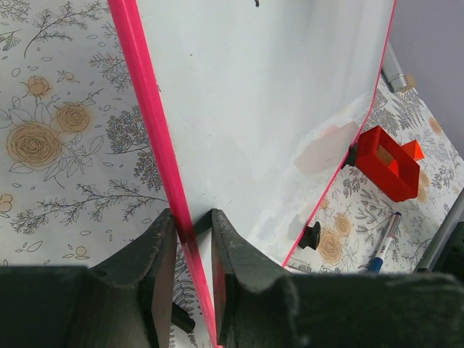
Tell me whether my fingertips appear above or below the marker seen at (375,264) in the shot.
above

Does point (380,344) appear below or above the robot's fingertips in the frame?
below

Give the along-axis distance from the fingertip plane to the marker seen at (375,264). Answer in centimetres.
8.1cm

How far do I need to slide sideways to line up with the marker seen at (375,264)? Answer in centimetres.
right by 22.2cm

